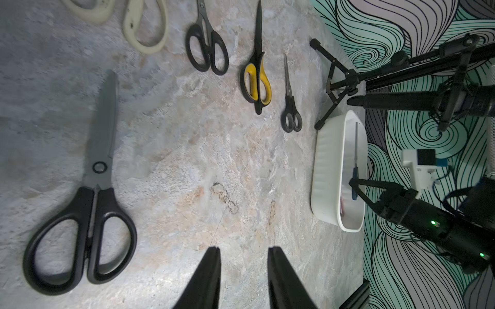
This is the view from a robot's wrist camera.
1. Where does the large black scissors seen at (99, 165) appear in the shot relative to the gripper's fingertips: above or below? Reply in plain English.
In the shot, the large black scissors seen at (99, 165) is above the gripper's fingertips.
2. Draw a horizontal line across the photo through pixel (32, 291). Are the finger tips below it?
No.
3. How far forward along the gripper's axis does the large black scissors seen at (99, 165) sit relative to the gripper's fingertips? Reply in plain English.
In the pointing direction, the distance still to close between the jaws and the large black scissors seen at (99, 165) is 6.5 cm.
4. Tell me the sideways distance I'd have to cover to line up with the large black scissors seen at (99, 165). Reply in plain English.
The sideways correction needed to align the end effector with the large black scissors seen at (99, 165) is 12.2 cm left.
